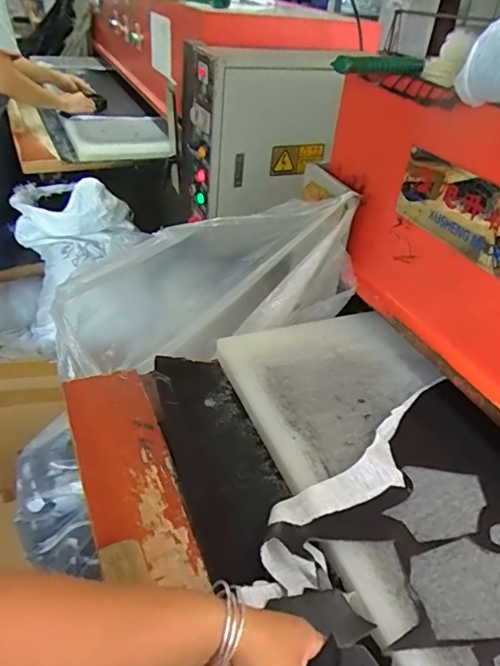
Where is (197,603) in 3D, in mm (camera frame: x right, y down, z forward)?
(-39, 201, 382)

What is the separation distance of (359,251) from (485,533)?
50.6cm

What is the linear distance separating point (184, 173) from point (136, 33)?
85.8cm

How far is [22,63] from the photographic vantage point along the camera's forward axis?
1312 millimetres

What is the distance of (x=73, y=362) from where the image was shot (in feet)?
2.879

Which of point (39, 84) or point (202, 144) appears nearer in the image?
point (202, 144)

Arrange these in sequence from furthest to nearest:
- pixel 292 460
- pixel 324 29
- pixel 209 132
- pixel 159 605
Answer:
pixel 324 29 → pixel 209 132 → pixel 292 460 → pixel 159 605

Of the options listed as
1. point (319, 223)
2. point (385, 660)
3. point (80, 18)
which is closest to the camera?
point (385, 660)

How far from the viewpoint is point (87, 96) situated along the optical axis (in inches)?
68.11

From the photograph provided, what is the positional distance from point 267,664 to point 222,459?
31.7cm

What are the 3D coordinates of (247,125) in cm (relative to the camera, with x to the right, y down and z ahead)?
(-0.7, -49.6, 122.7)

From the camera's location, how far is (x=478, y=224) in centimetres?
68.5

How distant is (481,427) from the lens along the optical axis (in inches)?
28.98

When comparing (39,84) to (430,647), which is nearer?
(430,647)

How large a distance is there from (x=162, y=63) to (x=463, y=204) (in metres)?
1.541

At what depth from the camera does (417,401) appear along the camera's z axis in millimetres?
765

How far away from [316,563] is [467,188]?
51.5 centimetres

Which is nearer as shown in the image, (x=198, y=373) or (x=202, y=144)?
(x=198, y=373)

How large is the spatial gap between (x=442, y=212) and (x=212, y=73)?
0.706 meters

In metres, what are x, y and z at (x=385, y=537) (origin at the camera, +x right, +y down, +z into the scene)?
(0.153, 0.232, 0.580)

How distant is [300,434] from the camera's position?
0.704 metres

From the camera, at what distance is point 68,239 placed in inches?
56.91

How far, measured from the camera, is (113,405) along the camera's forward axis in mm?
726
